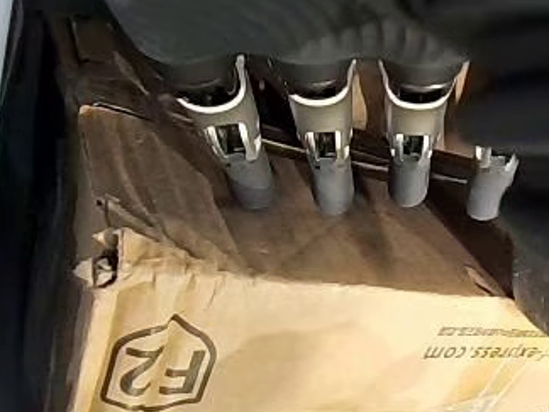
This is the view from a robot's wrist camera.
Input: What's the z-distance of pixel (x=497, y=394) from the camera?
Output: Approximately 31.0 centimetres
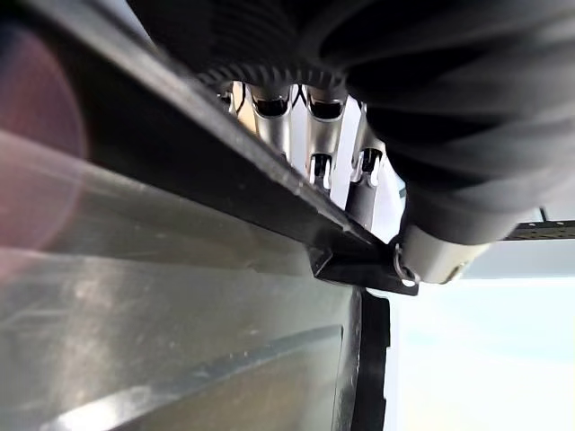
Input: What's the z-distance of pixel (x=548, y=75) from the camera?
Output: Approximately 4.6 centimetres
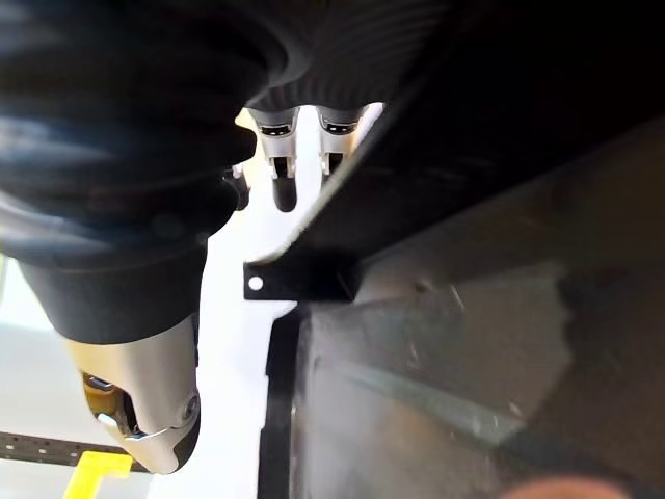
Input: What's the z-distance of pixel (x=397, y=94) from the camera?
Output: Approximately 7.9 centimetres
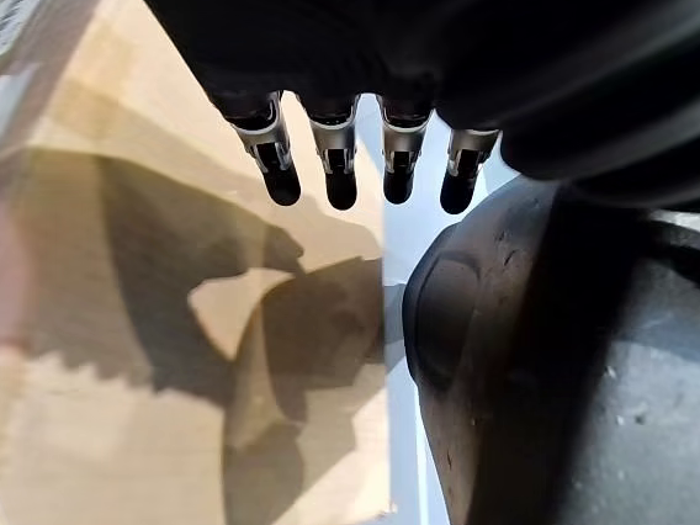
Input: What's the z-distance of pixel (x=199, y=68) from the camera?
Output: Approximately 7.9 centimetres
